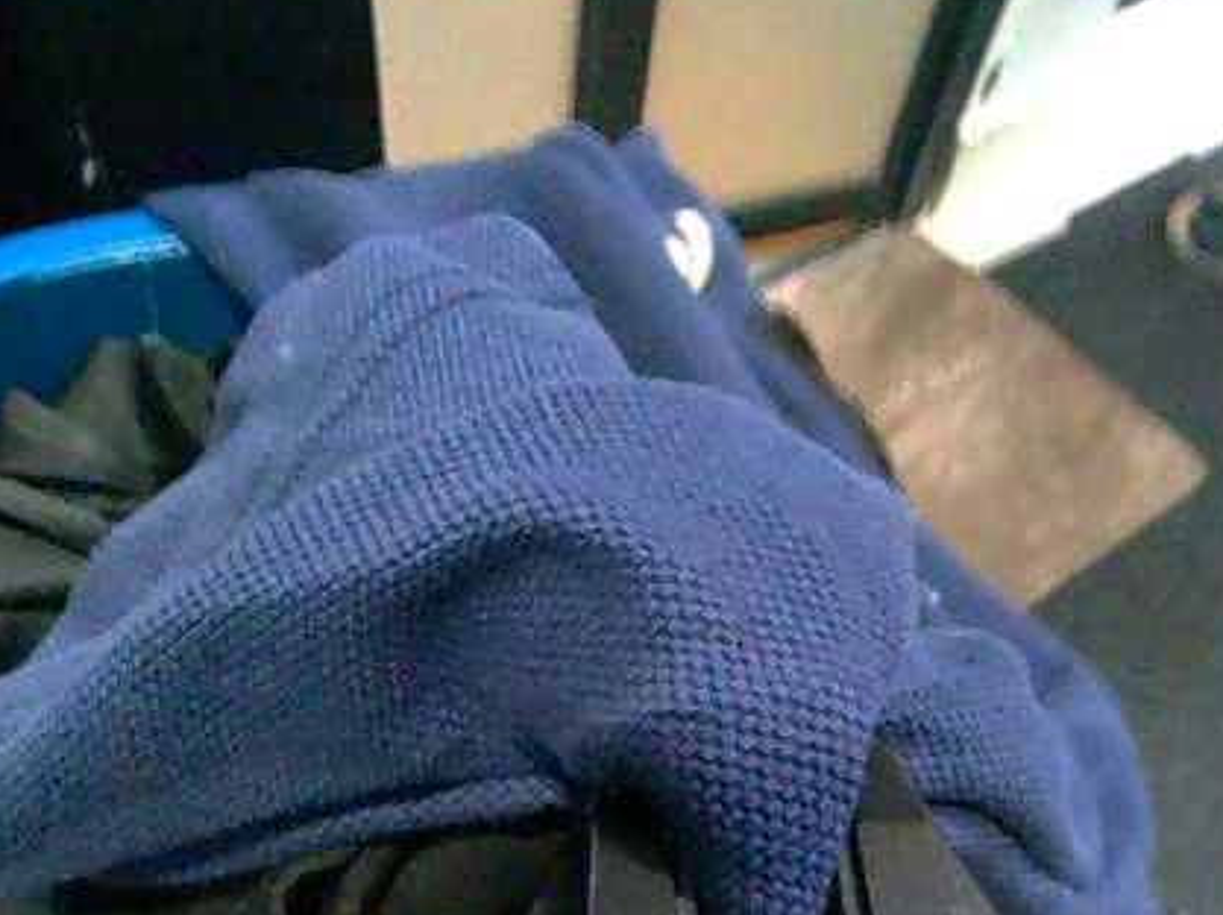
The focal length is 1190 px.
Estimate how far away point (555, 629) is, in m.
0.086
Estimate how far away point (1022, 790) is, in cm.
11.6
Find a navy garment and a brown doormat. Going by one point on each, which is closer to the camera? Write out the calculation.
Navy garment: at (476, 570), depth ≈ 8.9 cm
Brown doormat: at (1036, 467), depth ≈ 93.3 cm
Depths: 8.9 < 93.3
Closer: navy garment
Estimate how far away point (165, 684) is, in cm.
9.9
